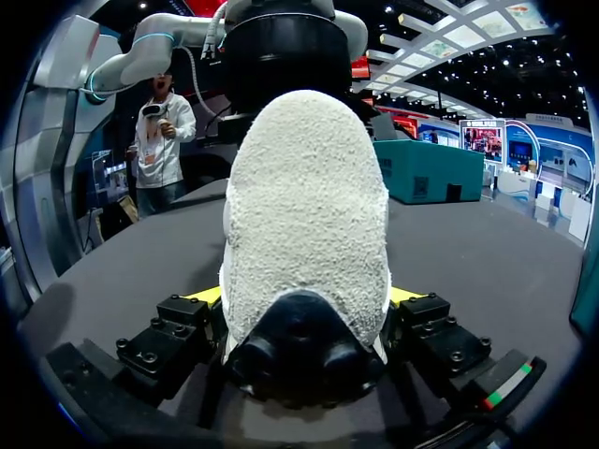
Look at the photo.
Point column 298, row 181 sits 6.7 centimetres from the camera.
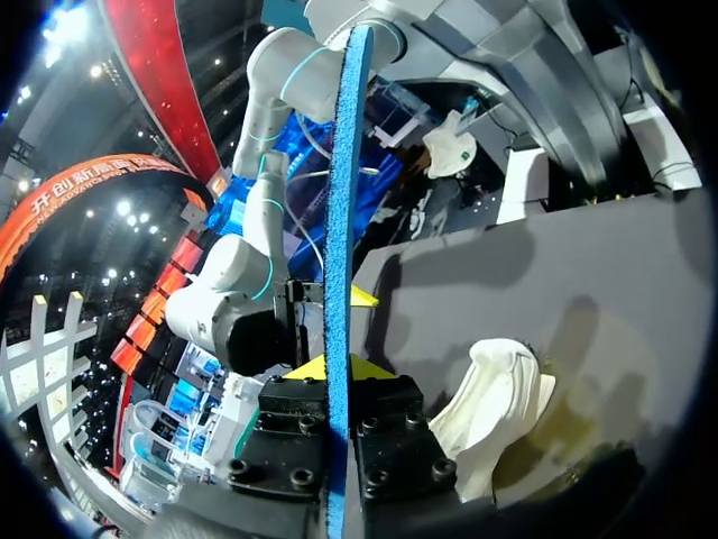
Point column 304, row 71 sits 25.0 centimetres from the camera.
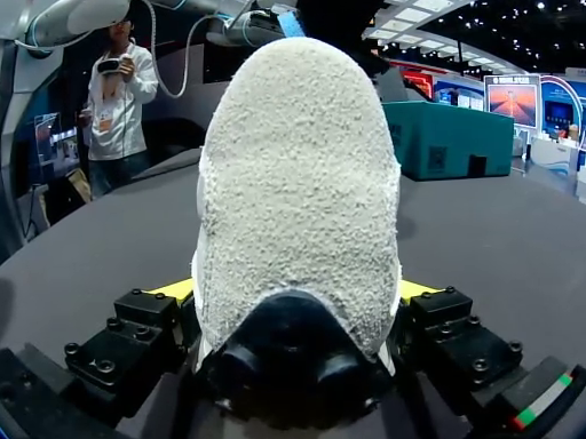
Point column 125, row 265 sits 18.0 centimetres from the camera.
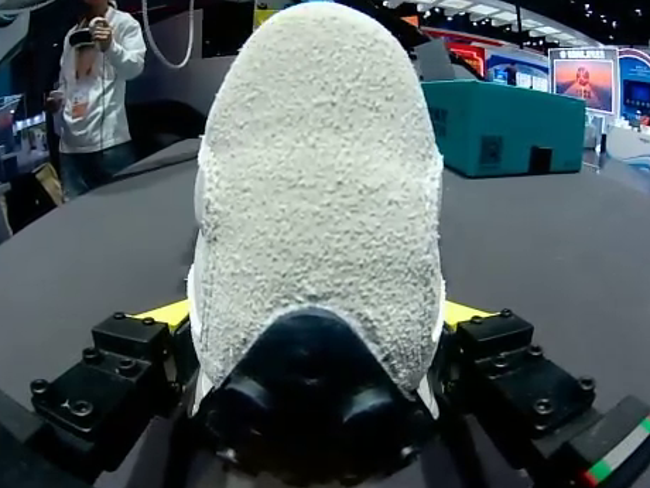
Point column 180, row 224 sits 27.5 centimetres from the camera.
